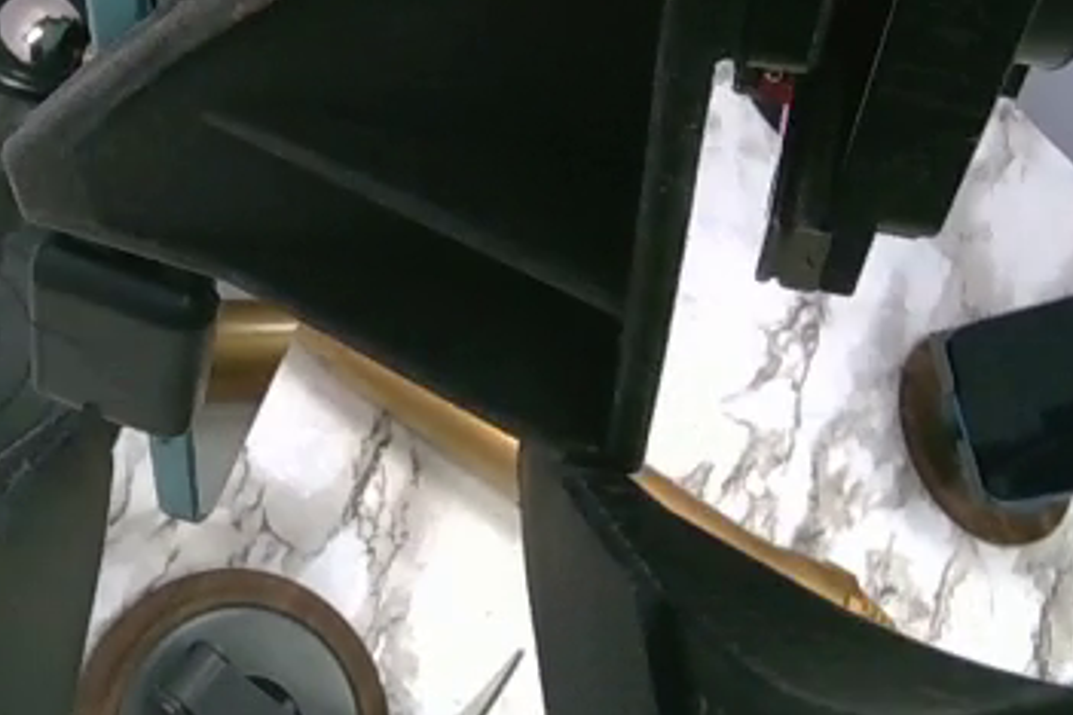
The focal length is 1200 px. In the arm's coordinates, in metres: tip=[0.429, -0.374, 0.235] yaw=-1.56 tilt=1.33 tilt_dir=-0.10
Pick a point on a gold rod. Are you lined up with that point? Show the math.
Gold rod: at (255, 334)
Going straight down, the gripper lands at: (311, 446)
Gap right in the image: about 0.001 m
Gap up in the image: about 0.026 m
Image right, in the arm's axes = (cos(yaw), sin(yaw)) = (cos(-1.56), sin(-1.56)) = (0.011, -1.000)
Image up, in the arm's axes = (-sin(yaw), cos(yaw)) = (1.000, 0.011)
Move = gap right * image right + gap up * image up = 0.001 * (0.011, -1.000) + 0.026 * (1.000, 0.011) = (0.026, -0.001) m
Target = tip + move = (0.429, -0.374) + (0.026, -0.001) = (0.455, -0.375) m
Length of the move = sqrt(0.026^2 + (-0.001)^2) = 0.026 m
Lined up (within 0.02 m)? 0.026 >= 0.02, so no
